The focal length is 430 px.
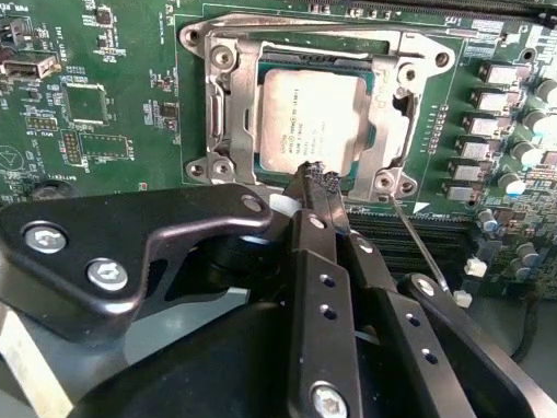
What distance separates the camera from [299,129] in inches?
6.79

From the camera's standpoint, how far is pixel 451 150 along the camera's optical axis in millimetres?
184

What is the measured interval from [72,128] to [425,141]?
0.491 ft

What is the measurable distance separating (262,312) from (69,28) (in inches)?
5.49

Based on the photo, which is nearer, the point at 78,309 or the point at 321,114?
the point at 78,309

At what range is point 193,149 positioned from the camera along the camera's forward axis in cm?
18.8

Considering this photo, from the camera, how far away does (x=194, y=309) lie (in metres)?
0.213

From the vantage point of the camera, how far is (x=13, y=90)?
6.94 inches

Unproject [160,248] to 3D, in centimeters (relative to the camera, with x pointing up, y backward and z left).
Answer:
(-0.8, -8.8, 2.4)

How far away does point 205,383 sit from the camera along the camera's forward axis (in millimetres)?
65

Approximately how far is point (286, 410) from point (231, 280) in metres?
0.052

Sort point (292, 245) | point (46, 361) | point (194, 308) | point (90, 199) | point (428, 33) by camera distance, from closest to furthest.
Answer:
point (46, 361) → point (90, 199) → point (292, 245) → point (428, 33) → point (194, 308)

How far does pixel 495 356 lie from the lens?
99 mm

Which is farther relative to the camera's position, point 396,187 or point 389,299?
point 396,187

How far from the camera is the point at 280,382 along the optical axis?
2.62 inches

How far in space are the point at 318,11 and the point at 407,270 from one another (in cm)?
13.0

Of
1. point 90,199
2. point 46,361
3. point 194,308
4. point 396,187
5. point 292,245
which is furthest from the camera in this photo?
point 194,308

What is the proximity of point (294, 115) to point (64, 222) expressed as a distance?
0.110 metres

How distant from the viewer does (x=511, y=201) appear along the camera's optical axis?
0.197m

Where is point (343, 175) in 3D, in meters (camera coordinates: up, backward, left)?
(0.014, -0.183, -0.027)

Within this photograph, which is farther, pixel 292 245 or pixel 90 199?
pixel 292 245

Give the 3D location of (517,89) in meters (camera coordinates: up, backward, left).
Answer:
(0.047, -0.169, -0.093)

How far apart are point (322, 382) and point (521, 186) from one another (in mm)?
157
